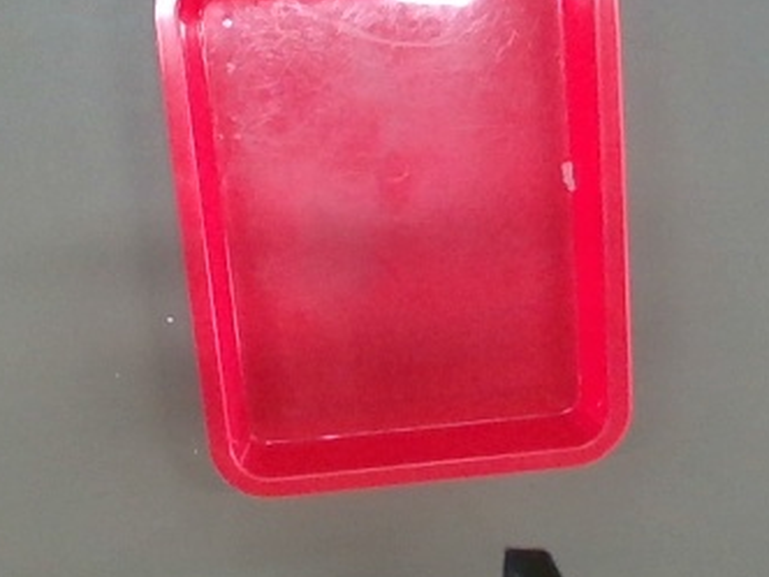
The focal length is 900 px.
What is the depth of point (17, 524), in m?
0.600
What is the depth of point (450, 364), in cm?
58.3
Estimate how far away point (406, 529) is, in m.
0.604
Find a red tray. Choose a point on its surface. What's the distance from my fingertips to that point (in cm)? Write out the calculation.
Where the fingertips would meet: at (247, 566), depth ≈ 16.4 cm
Red tray: at (397, 103), depth ≈ 55.1 cm
Ahead = object depth − fingertip depth = 55.1 − 16.4 = 38.7 cm
Right of the fingertips ≈ 6.6 cm
Down from the fingertips ≈ -14.4 cm
Distance = √(ahead² + right² + down²) = √(38.7² + 6.6² + (-14.4)²) = 41.8 cm
